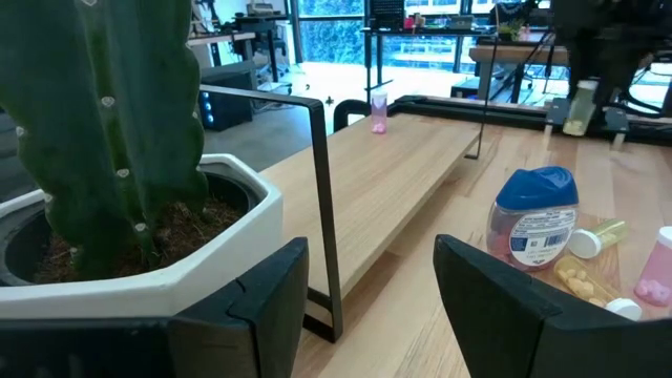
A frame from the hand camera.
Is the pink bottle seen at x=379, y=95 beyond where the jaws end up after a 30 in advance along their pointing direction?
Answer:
nope
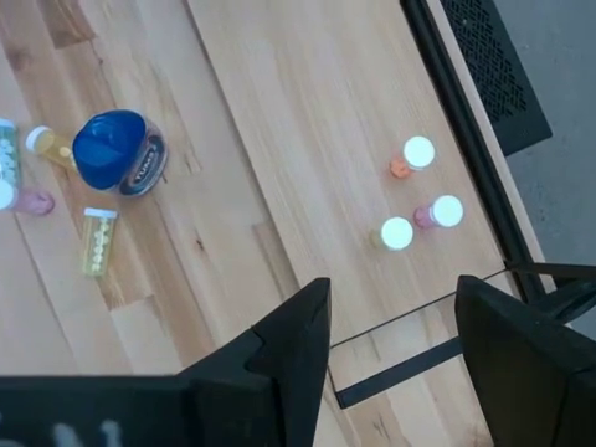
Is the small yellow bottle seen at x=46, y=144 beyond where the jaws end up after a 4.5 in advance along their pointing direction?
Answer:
yep
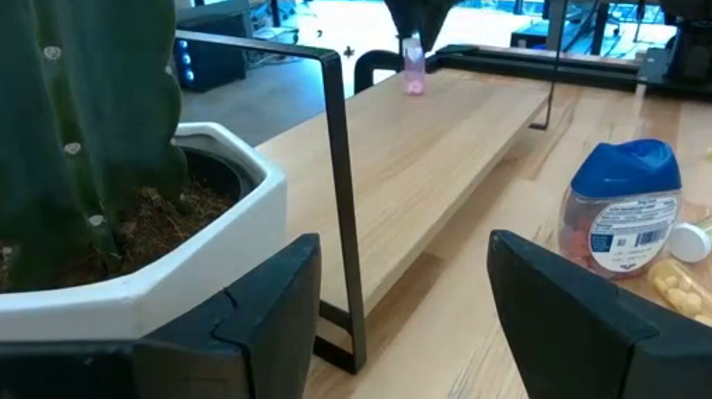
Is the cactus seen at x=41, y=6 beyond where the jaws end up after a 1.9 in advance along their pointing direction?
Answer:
nope
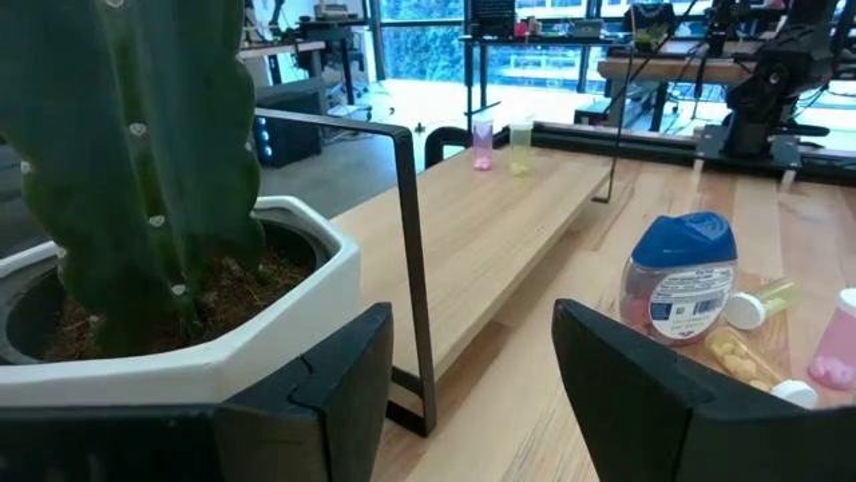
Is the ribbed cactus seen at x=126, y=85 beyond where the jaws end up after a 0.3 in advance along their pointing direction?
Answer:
yep
